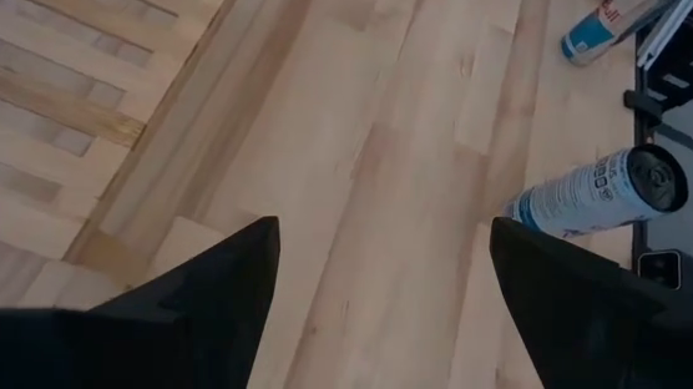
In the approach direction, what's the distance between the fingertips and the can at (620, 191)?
17.8 cm

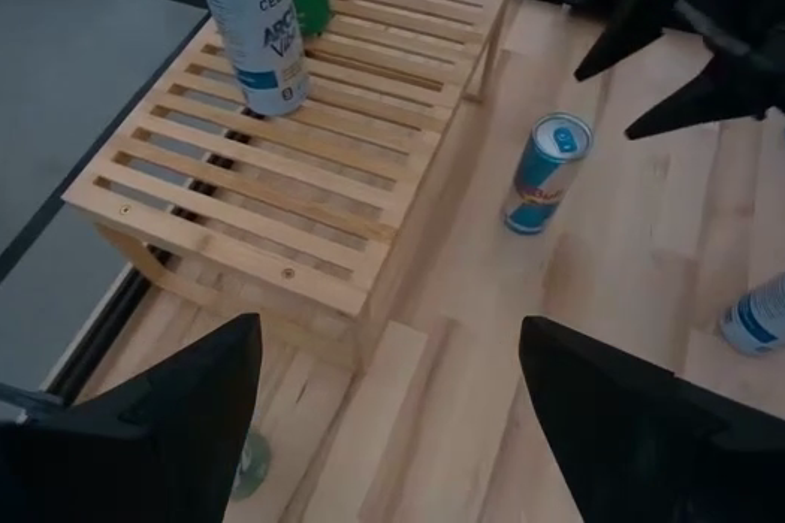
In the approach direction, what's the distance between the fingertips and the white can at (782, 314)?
26.1 cm

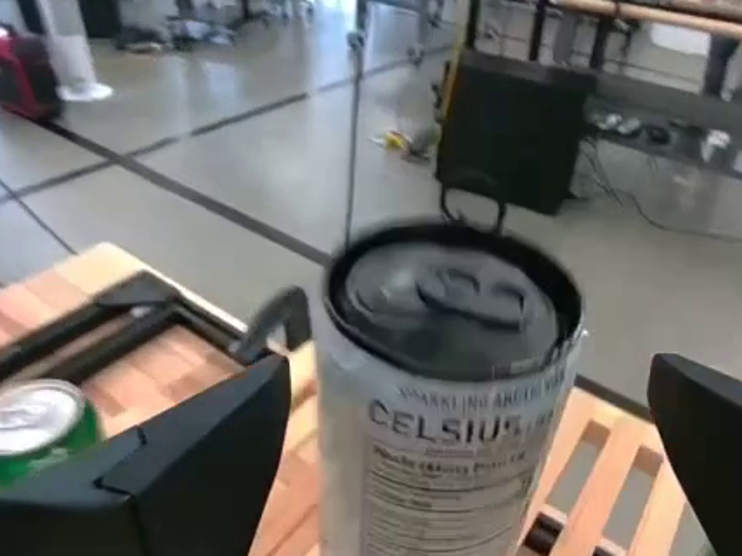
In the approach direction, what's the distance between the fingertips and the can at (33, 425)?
17.2 cm

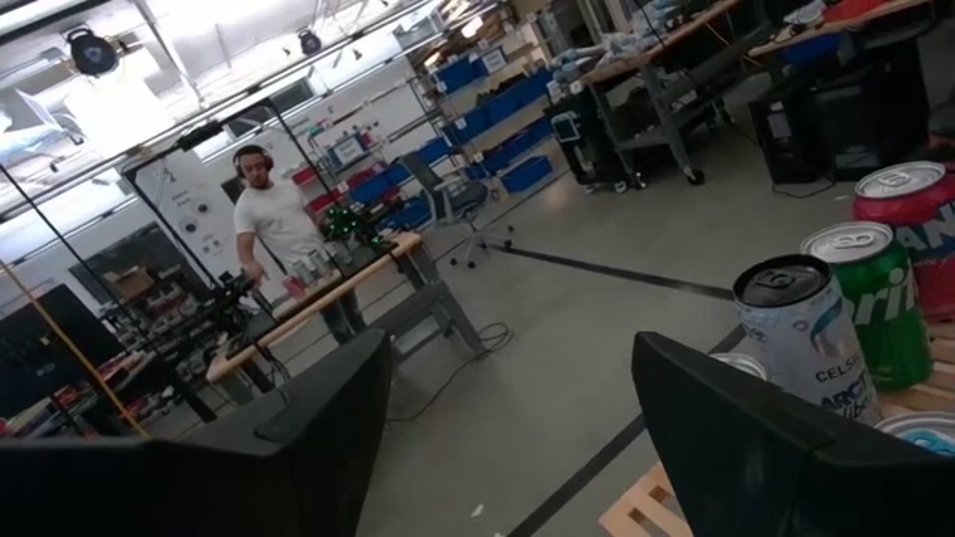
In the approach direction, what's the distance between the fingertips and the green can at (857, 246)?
22.8 cm

